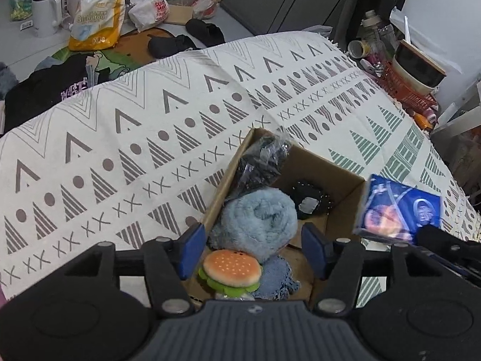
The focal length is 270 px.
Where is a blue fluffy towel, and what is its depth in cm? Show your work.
Position in the image: (257, 223)
Edge pixels: (247, 253), (267, 188)
Apparent span = sqrt((267 - 247)**2 + (253 - 188)**2) = 68 px
True span ~ 7.2 cm
Distance = focal length * true span / apparent span = 270 * 7.2 / 68 = 28.6 cm
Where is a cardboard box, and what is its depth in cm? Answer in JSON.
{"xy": [345, 186], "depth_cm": 32.1}
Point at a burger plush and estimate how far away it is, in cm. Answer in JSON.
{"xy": [231, 272], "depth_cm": 24.1}
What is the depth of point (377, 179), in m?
0.20
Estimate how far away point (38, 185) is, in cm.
25.3
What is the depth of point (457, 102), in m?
0.84
